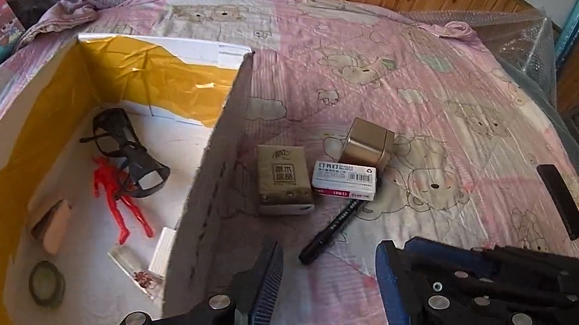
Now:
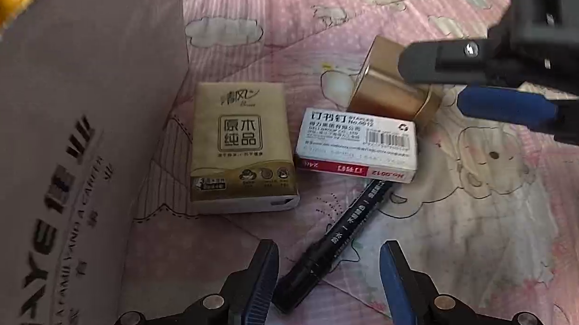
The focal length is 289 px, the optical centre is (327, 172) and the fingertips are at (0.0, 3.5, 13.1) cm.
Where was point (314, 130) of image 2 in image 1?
[321, 173]
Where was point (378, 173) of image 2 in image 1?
[355, 195]
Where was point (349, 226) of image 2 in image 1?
[339, 222]
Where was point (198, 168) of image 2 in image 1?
[264, 190]
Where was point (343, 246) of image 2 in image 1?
[335, 233]
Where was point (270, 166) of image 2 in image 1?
[300, 190]
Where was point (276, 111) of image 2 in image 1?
[301, 163]
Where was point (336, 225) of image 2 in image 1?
[333, 221]
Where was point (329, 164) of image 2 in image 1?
[329, 190]
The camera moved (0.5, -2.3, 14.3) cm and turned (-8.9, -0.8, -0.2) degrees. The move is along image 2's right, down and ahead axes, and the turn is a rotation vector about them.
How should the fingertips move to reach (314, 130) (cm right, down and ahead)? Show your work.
Match in image 1: (321, 173)
Lens distortion: small
Corrected for the turn = (321, 173) rotated by (8.9, 0.8, 0.2) degrees = (325, 128)
Parallax in x = 325 - 314 = 11 px
Pixels from centre = 325 - 327 = -2 px
Depth = (focal length * move right - pixels from centre * move ahead) / parallax = (289 * 0.5 - (-2) * 14.3) / 11 = (144.5 - (-28.6)) / 11 = 173.1 / 11 = 15.7 cm
Right of the camera = (x - centre x) * depth / focal length = (314 - 327) * 15.7 / 289 = -0.7 cm
Down from the camera = (y - centre y) * depth / focal length = (130 - 172) * 15.7 / 289 = -2.3 cm
From the fingertips = (right, down, depth) - fingertips = (-0.7, -2.3, 15.7) - (0.0, 3.5, 13.1) = (-0.7, -5.8, 2.6) cm
Would closing now pinch that exact spot? no
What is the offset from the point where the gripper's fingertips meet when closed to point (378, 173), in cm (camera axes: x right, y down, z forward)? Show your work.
Match in image 1: (355, 195)
Lens distortion: too large to triangulate
Depth by eye ~ 15.8 cm
Right of the camera = (x - centre x) * depth / focal length = (378 - 327) * 15.8 / 289 = 2.8 cm
Down from the camera = (y - centre y) * depth / focal length = (173 - 172) * 15.8 / 289 = 0.1 cm
From the fingertips = (right, down, depth) - fingertips = (2.8, 0.1, 15.8) - (0.0, 3.5, 13.1) = (2.8, -3.4, 2.7) cm
Would closing now pinch that exact spot? no
